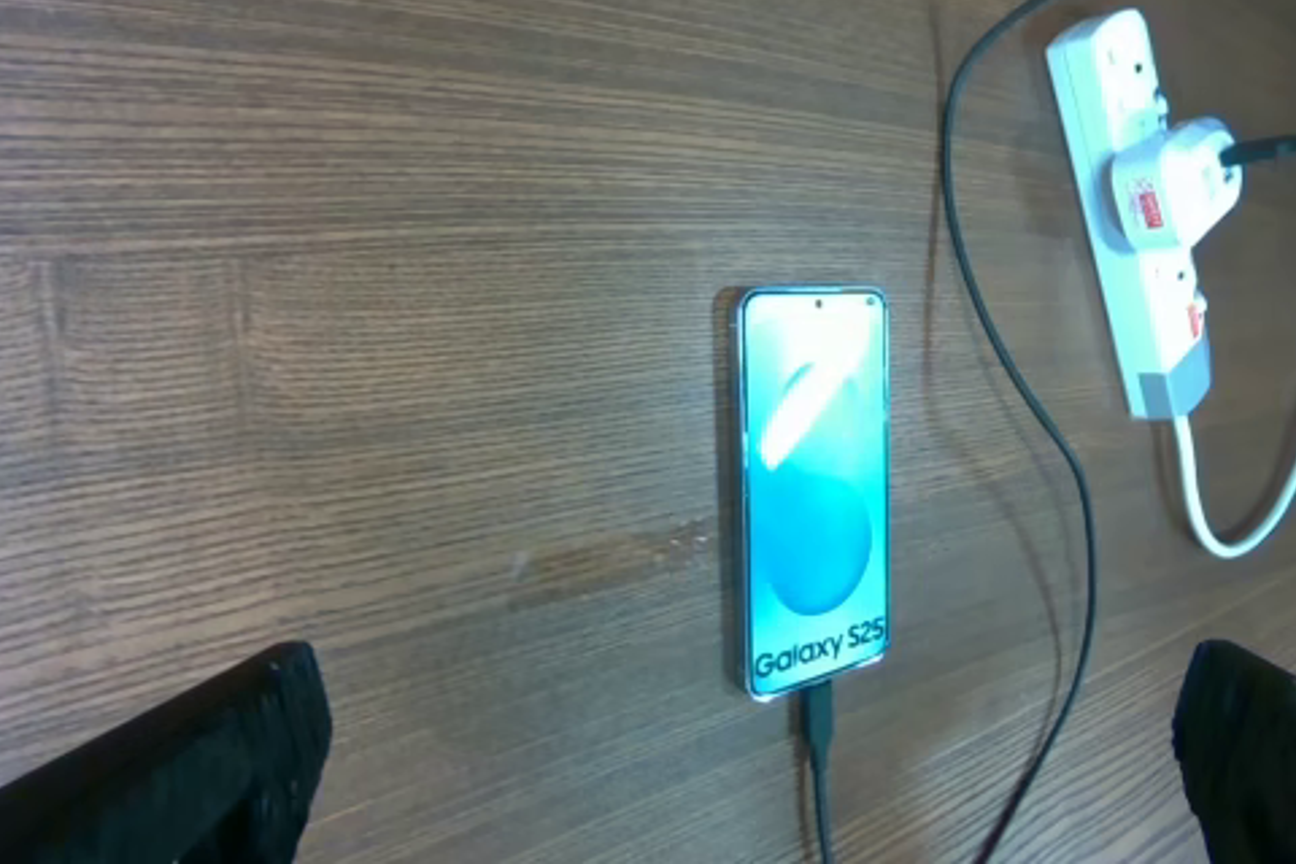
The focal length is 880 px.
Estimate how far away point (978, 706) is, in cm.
40.5
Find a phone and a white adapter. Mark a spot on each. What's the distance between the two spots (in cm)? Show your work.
Phone: at (814, 328), depth ≈ 31.9 cm
White adapter: at (1162, 190), depth ≈ 38.6 cm
Gap in the image plane ≈ 17.2 cm
Depth gap = 38.6 - 31.9 = 6.7 cm
Straight-line distance = √(gap in the image plane² + depth gap²) = √(17.2² + 6.7²) = 18.5 cm
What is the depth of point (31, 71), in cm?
18.9
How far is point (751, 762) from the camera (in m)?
0.322
